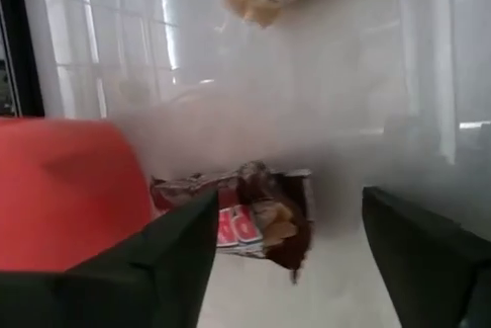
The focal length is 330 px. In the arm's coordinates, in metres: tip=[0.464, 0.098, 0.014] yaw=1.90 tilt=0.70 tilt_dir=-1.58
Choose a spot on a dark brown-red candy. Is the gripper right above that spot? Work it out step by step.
Dark brown-red candy: pixel (263, 216)
Going straight down, the gripper lands at: (341, 186)
Error right in the image ≈ -0.016 m
Error up in the image ≈ -0.007 m
Image right, in the arm's axes = (cos(yaw), sin(yaw)) = (cos(1.90), sin(1.90)) = (-0.323, 0.946)
Image up, in the arm's axes = (-sin(yaw), cos(yaw)) = (-0.946, -0.323)
Move = error right * image right + error up * image up = -0.016 * (-0.323, 0.946) + (-0.007) * (-0.946, -0.323) = (0.012, -0.013) m
Target = tip + move = (0.464, 0.098) + (0.012, -0.013) = (0.476, 0.085) m
Length of the move = sqrt(0.012^2 + (-0.013)^2) = 0.018 m
Lined up (within 0.02 m)? 0.018 < 0.02, so yes
